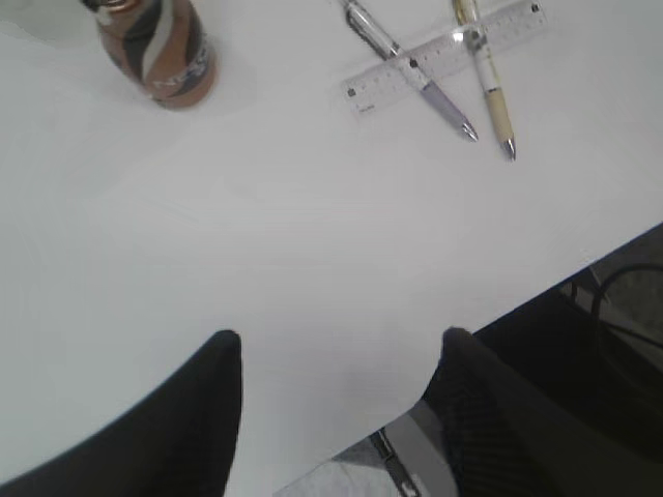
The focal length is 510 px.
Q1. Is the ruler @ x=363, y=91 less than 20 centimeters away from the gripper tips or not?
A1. no

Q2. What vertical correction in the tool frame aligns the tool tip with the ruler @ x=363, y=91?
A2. up: 3.5 centimeters

